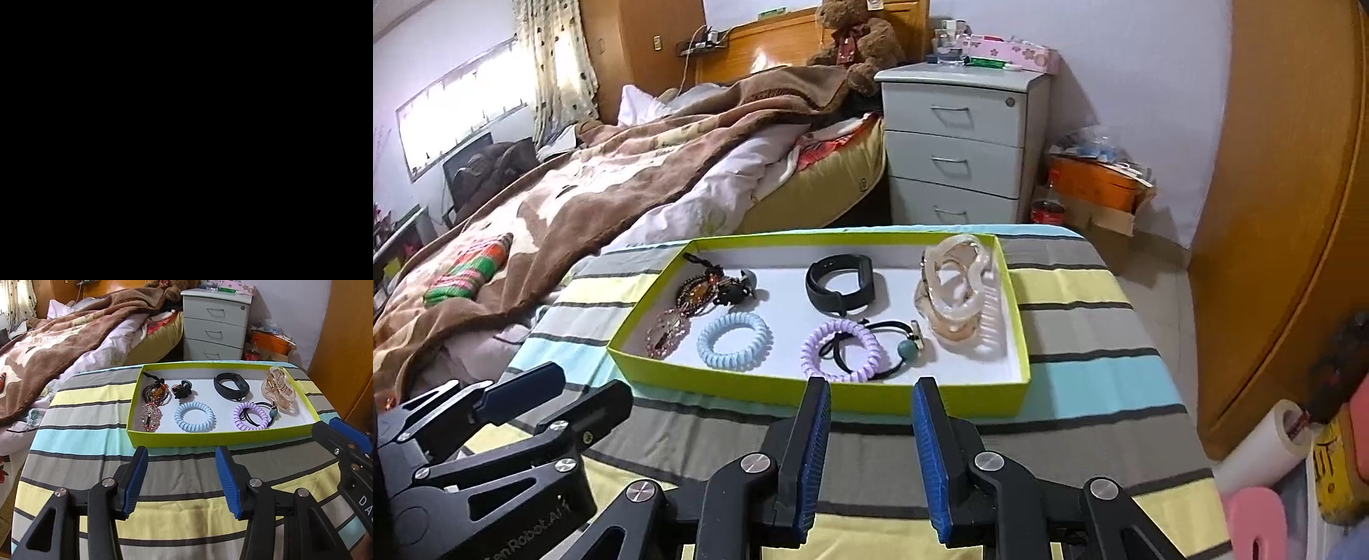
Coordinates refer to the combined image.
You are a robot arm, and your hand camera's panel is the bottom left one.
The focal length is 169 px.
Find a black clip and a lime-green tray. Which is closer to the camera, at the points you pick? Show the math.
Black clip: pixel (182, 390), depth ≈ 25.3 cm
Lime-green tray: pixel (219, 437), depth ≈ 18.6 cm
Comparison: 18.6 < 25.3
Closer: lime-green tray
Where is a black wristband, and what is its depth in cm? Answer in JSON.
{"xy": [231, 390], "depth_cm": 25.4}
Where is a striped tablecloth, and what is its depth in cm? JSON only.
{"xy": [87, 437], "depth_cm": 21.0}
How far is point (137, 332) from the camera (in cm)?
74.0
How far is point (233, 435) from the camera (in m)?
0.185
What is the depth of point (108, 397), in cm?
26.8
